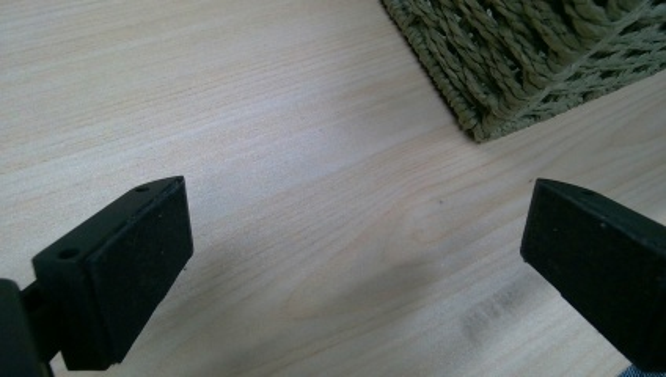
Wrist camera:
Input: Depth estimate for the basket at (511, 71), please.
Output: 112 mm
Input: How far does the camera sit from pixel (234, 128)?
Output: 130 mm
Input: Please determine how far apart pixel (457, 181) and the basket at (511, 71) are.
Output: 45 mm
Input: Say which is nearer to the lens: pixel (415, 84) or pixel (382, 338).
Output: pixel (382, 338)
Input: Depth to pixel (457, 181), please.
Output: 138 mm
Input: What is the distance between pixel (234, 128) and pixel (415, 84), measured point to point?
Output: 82 mm
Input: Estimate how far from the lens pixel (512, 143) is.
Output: 150 mm
